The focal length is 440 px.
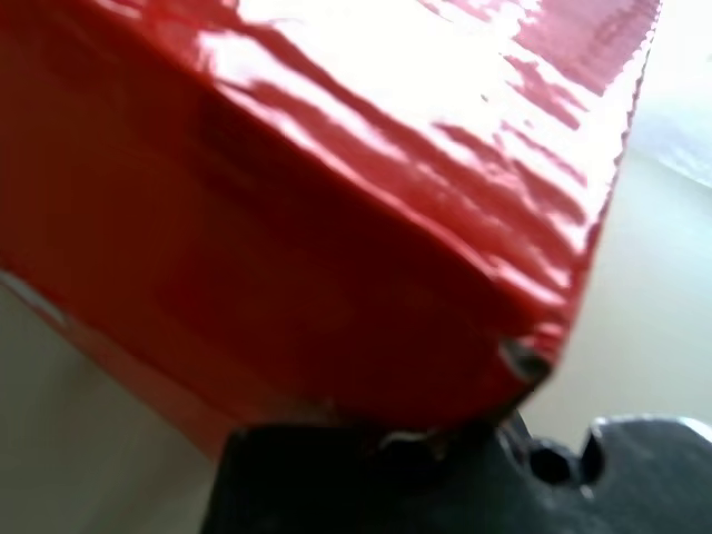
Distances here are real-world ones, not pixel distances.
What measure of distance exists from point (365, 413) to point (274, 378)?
1.7 centimetres

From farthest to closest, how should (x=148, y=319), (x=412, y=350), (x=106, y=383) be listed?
(x=106, y=383) > (x=148, y=319) > (x=412, y=350)

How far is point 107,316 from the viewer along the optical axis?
8.8cm

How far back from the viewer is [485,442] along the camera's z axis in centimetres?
5.9

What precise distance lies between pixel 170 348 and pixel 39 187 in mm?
35

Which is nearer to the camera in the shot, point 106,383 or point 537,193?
point 537,193

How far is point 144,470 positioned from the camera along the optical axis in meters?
0.106

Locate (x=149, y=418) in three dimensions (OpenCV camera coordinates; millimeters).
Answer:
(-51, 39, 112)

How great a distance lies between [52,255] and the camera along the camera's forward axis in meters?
0.084

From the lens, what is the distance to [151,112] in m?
0.053

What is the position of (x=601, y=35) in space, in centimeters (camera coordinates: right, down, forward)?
(7.1, -6.5, 12.2)

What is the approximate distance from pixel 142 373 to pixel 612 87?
0.408ft

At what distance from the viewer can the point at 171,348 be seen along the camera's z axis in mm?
83

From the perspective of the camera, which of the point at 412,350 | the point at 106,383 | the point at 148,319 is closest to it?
the point at 412,350

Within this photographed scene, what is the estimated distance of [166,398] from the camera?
101mm

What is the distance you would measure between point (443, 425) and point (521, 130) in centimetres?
4.7

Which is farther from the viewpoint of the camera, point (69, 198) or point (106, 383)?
point (106, 383)

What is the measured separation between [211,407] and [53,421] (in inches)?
1.85

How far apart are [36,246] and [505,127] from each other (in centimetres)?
8.9

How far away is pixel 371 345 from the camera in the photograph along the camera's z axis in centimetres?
5.8

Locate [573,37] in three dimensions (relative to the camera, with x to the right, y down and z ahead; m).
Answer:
(0.057, -0.059, 0.112)

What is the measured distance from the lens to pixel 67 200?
0.071 meters

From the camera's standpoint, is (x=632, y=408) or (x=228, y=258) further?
(x=632, y=408)
